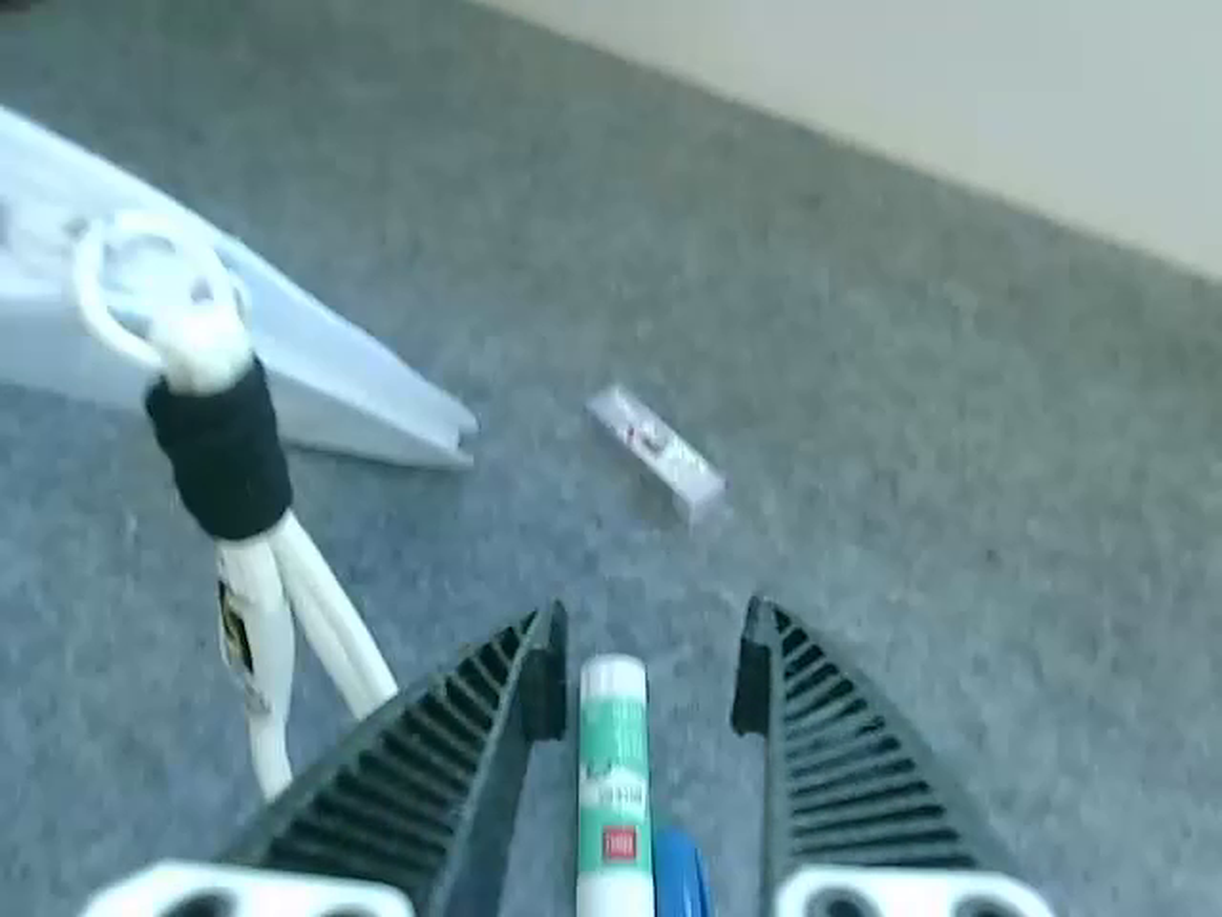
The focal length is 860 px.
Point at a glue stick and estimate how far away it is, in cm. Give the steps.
Pixel: (611, 767)
Edge pixels: (579, 785), (648, 785)
Size in the image = 648 − 579 = 69 px
Actual size ≈ 1.8 cm
Depth = focal length × actual size ÷ size in the image = 860 × 1.8 ÷ 69 = 22.4 cm
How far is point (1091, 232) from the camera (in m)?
0.417
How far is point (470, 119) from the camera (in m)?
0.464
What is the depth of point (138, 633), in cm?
26.8
